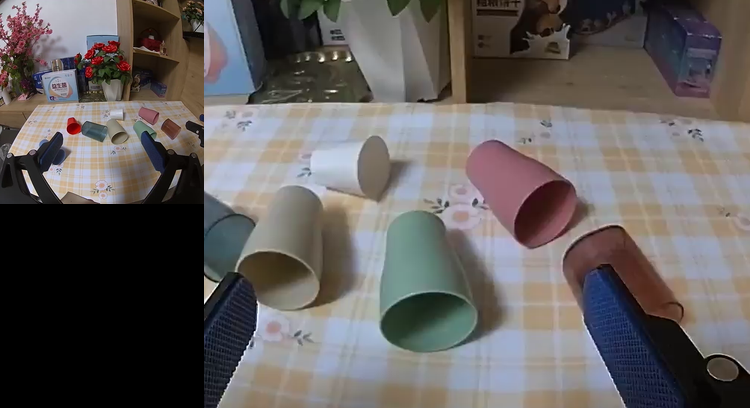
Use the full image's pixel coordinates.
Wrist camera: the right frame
(1) how far between the desk @ (685, 201) and the white cup @ (352, 167)
Give it in cm.
Solution: 35.9
(2) I want to know how far the white cup @ (352, 167) is from the camera. Give it in cm.
Solution: 45.1
(3) From this photo, how wide is the pink cup @ (522, 195)? Give it in cm.
Solution: 6.4
(4) Do you think the white cup @ (352, 167) or the pink cup @ (522, 195) is bigger in real life?
Solution: pink cup
(5) Which is nearest the camera out of the pink cup @ (522, 195) and the desk @ (685, 201)?
Solution: pink cup
(6) For my lab report, what is the width of the white cup @ (352, 167)? Give it in cm.
Solution: 5.5
